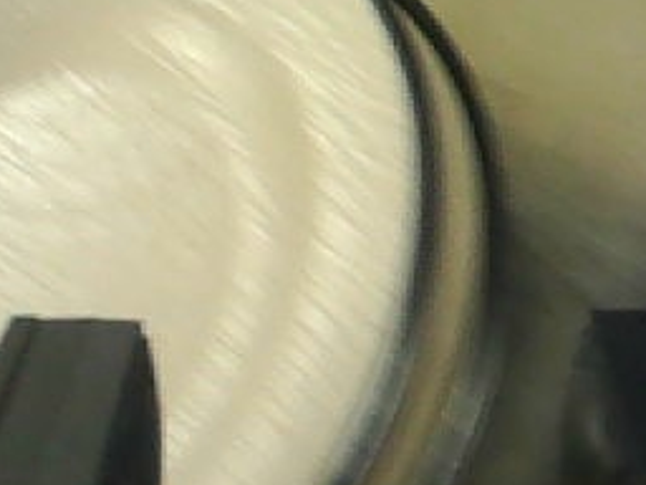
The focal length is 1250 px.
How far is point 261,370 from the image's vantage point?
0.905 feet

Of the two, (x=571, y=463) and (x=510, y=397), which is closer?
(x=571, y=463)

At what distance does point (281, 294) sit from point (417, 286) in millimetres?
39

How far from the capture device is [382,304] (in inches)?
10.14

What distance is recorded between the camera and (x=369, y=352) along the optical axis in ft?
0.841

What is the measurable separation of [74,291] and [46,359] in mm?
208

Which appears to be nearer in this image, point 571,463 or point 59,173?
point 571,463

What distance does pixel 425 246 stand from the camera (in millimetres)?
254

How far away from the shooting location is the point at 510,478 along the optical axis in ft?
0.947

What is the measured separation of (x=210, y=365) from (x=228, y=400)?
12 millimetres

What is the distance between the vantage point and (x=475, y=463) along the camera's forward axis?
29.2cm

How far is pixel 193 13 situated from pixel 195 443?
0.111 meters

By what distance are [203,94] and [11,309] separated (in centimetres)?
7.0

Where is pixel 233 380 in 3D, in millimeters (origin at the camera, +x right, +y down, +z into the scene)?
(-19, 30, 280)

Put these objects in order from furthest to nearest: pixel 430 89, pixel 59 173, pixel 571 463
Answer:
pixel 59 173 > pixel 430 89 > pixel 571 463

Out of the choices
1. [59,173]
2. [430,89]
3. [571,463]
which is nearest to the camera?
[571,463]

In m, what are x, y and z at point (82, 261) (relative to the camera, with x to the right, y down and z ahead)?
(-0.060, 0.005, 0.317)

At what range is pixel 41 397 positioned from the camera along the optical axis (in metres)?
0.103

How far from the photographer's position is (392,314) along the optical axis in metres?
0.255

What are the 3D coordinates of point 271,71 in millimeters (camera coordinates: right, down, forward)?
(-12, -41, 299)

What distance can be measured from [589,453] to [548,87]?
231 millimetres

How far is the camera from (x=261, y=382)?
0.274 m
